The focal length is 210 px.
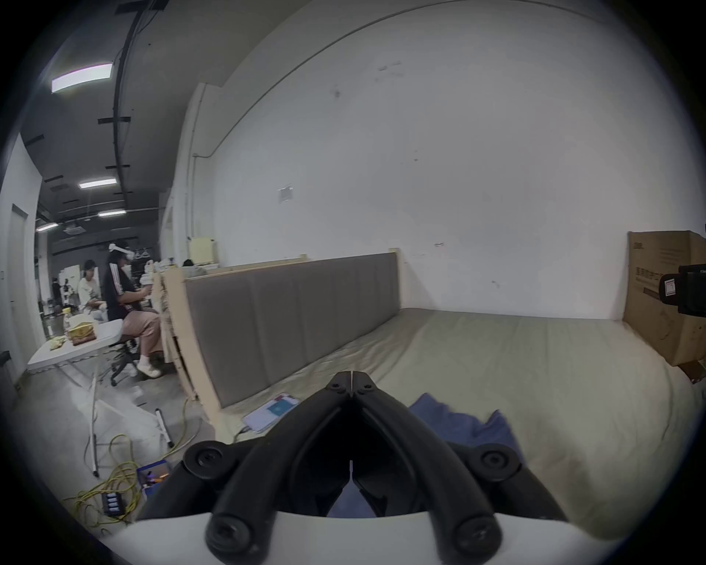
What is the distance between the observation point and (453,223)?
1.085 metres

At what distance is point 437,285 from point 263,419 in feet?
3.697

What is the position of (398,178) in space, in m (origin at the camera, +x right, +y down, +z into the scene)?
(0.290, -0.674, 1.223)

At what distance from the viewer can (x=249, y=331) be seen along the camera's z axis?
1.661 feet

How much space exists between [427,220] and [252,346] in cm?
112.1

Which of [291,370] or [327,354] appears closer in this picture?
[291,370]

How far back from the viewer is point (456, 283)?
1.134 meters

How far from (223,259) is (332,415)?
3629 mm

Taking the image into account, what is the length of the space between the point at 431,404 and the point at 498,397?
19.3 centimetres

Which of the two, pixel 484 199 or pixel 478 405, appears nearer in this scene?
pixel 478 405

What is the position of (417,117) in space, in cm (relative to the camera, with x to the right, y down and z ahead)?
(42.1, -108.3, 104.2)

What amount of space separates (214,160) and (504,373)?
4.735m

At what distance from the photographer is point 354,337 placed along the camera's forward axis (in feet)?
2.917

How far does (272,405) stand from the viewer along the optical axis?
45.9cm

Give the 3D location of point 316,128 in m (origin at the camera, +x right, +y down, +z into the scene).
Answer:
(-0.334, -1.383, 1.523)

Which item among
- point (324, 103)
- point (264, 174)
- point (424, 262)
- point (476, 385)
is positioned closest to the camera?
point (476, 385)

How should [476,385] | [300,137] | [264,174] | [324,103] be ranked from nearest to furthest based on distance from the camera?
[476,385] → [324,103] → [300,137] → [264,174]

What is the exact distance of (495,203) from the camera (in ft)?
3.022

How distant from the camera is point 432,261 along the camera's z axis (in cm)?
120.3

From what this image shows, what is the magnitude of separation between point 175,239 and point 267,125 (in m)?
2.739

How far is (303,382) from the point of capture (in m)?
0.576

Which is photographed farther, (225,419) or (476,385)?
(476,385)

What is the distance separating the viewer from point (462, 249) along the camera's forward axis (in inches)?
42.70
